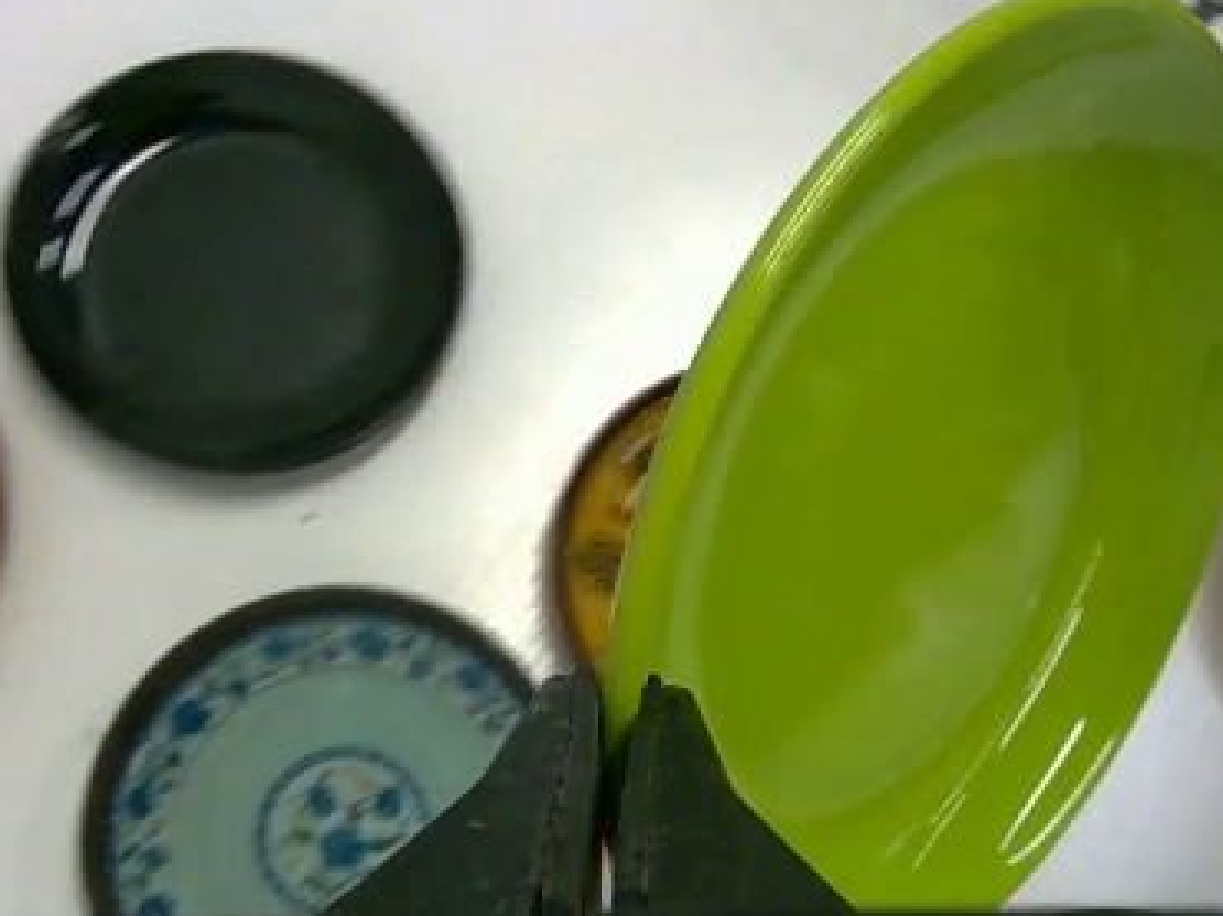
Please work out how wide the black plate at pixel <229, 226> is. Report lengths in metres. 0.146 m
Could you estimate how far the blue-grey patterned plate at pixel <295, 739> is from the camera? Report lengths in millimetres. 412 mm
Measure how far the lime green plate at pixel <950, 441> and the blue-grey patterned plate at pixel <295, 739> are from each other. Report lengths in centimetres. 28.1 cm
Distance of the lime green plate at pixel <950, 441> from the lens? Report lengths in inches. 7.8 in
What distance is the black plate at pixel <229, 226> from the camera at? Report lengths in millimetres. 438 mm
